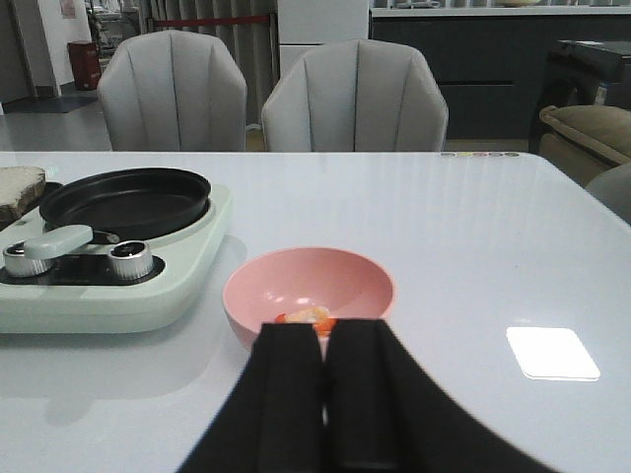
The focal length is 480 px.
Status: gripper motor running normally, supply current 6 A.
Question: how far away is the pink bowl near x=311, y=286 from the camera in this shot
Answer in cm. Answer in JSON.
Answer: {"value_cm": 42.3}

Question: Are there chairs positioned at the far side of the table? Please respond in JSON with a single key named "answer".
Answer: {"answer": "yes"}

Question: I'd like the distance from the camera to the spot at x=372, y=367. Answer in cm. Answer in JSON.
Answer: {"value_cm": 9.7}

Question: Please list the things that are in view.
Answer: A table, a stove-like appliance with a black pan, a pink bowl, grey chairs, a white square and a dark gripper are in view.

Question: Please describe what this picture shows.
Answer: The picture shows a white table in an indoor setting, with a portable cooking appliance, a round vessel holding a small orange item, and seating around it, while a dark gripper extends into view from the bottom edge.

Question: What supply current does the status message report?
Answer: 6 A

